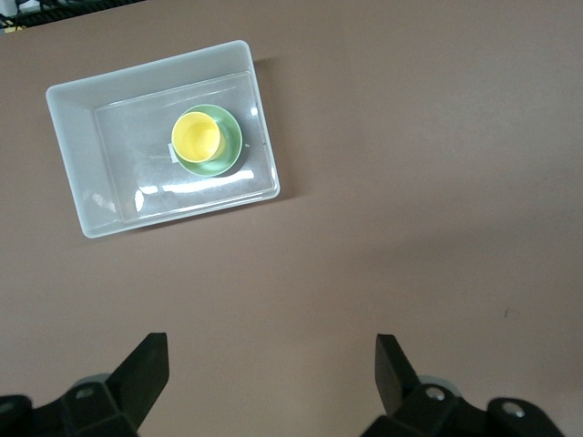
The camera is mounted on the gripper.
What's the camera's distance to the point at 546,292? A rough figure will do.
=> about 64 centimeters
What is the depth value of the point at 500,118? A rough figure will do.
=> about 62 centimeters
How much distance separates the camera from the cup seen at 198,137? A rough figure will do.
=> about 56 centimeters
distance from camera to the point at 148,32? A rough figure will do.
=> about 62 centimeters
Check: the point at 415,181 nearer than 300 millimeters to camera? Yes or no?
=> no
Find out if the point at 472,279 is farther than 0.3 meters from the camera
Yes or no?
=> yes
